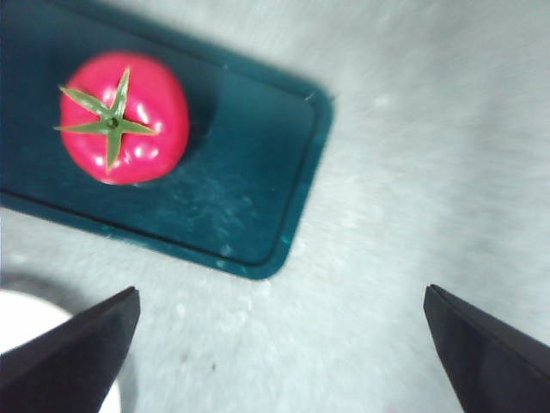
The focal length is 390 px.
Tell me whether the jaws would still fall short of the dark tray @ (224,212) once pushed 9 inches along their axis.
no

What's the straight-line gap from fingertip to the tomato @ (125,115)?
Looks like 0.168 meters.

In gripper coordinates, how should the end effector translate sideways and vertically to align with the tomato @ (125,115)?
The alignment correction needed for the tomato @ (125,115) in the end effector's frame is 0.095 meters to the left and 0.038 meters up.

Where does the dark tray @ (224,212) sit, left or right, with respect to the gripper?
Left, judging by the image.

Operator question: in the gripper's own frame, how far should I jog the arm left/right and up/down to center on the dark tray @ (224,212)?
It's 0.046 meters to the left and 0.045 meters down.

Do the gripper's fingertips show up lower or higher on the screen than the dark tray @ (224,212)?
The gripper's fingertips are lower in the picture.

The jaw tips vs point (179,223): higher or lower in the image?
The jaw tips are lower in the image.

